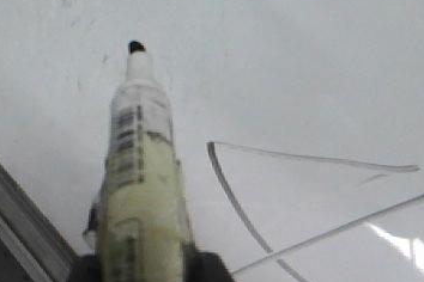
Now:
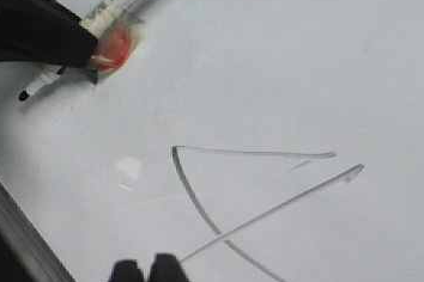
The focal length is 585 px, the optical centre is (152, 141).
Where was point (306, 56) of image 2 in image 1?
[383, 34]
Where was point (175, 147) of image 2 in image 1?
[212, 143]
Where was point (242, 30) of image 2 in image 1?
out of view
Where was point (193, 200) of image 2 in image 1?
[236, 209]
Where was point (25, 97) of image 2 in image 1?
hidden
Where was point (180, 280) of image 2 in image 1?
on the gripper
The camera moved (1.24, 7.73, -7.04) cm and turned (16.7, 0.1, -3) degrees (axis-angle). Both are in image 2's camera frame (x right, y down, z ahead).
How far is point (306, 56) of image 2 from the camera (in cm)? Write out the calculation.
In image 1: (383, 34)
Lens distortion: small
Corrected for the turn = (383, 34) rotated by (-16.7, -0.1, 3) degrees = (381, 218)
Disparity in y = 218 − 56 = 162 px
Pixels from centre = 218 − 141 = 77 px
Depth = (focal length × move down − pixels from centre × move ahead) ÷ disparity = (585 × 7.73 − 77 × (-7.04)) ÷ 162 = (4522.05 − (-542.08)) ÷ 162 = 5064.13 ÷ 162 = 31.3 cm
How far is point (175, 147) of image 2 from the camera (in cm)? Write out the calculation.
In image 1: (212, 143)
Lens distortion: small
Corrected for the turn = (212, 143) rotated by (-16.7, -0.1, 3) degrees = (209, 322)
Disparity in y = 322 − 147 = 175 px
Pixels from centre = 322 − 141 = 181 px
Depth = (focal length × move down − pixels from centre × move ahead) ÷ disparity = (585 × 7.73 − 181 × (-7.04)) ÷ 175 = (4522.05 − (-1274.24)) ÷ 175 = 5796.29 ÷ 175 = 33.1 cm
